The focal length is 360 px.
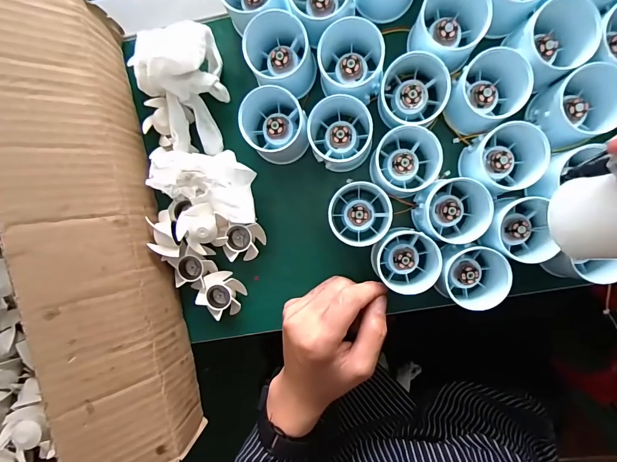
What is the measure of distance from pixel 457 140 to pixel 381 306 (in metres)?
0.16

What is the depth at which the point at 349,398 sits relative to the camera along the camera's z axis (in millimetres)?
481

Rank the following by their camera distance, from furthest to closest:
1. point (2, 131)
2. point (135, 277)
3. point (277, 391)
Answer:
1. point (277, 391)
2. point (135, 277)
3. point (2, 131)

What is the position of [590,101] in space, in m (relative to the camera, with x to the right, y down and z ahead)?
(0.232, -0.106, 0.297)

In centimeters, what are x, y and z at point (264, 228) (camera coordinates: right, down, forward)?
(-4.2, -0.1, 34.5)

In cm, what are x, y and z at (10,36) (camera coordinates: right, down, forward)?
(-20.6, -13.3, 26.8)

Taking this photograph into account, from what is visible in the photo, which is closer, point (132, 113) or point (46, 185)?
point (46, 185)

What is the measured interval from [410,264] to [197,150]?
22.3cm

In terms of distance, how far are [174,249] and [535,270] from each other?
331 mm

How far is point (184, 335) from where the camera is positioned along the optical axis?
0.35 metres

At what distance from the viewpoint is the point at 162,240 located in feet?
1.07

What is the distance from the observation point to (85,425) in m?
0.26

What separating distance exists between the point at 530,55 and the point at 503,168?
8.3 cm

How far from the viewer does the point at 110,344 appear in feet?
0.92

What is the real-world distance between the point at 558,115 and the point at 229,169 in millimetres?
270

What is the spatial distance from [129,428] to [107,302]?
103 mm

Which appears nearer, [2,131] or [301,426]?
[2,131]

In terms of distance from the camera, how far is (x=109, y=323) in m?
0.28

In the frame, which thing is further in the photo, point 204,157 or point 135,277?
point 204,157

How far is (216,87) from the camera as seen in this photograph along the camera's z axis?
0.33m

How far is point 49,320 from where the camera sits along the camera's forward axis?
0.25m

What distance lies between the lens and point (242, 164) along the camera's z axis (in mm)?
334

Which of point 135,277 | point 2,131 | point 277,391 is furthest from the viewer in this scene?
point 277,391
